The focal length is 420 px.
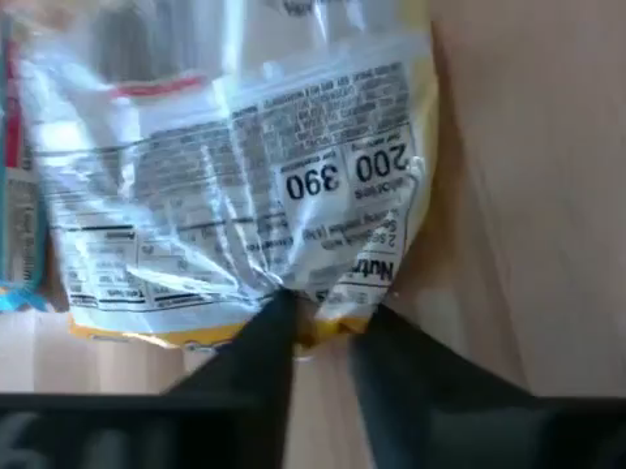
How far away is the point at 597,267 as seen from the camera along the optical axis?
3.48 inches

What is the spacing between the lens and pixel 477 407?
2.00 inches

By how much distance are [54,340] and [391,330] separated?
14.7 cm

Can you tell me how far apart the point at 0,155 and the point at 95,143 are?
0.092 m

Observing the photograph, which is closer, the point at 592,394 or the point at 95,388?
the point at 592,394

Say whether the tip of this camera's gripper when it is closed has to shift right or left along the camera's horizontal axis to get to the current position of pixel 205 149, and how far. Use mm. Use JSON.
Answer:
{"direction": "left", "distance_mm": 29}

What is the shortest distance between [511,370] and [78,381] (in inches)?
5.79

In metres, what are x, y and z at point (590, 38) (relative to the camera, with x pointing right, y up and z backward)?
(0.061, 0.043, -0.096)

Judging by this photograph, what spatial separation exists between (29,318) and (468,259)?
0.178m

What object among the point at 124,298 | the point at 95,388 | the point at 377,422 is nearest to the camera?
the point at 377,422

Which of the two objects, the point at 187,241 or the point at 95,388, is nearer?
the point at 187,241

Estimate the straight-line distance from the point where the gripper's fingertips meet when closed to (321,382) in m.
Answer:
0.019

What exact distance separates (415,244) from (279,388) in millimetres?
54

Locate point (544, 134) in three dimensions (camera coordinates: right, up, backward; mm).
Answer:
(51, 22, -97)

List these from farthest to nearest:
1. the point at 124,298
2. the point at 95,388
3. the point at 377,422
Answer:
1. the point at 95,388
2. the point at 124,298
3. the point at 377,422

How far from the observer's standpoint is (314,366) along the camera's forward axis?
113 millimetres

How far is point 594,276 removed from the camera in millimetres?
89

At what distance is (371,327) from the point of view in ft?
0.282

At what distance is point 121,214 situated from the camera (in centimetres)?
10.7

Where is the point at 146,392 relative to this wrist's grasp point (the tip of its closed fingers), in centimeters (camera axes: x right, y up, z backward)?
(-5.9, -3.3, -2.8)

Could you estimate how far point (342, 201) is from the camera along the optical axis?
90 mm

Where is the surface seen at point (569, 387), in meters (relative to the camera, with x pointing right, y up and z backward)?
(0.051, -0.031, -0.087)

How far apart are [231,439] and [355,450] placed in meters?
0.079

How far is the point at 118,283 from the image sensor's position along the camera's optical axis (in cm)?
10.5

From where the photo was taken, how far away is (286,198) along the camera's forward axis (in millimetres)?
93

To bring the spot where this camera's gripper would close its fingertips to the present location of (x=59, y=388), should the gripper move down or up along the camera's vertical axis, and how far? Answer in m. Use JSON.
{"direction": "down", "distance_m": 0.040}

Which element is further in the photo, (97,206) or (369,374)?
(97,206)
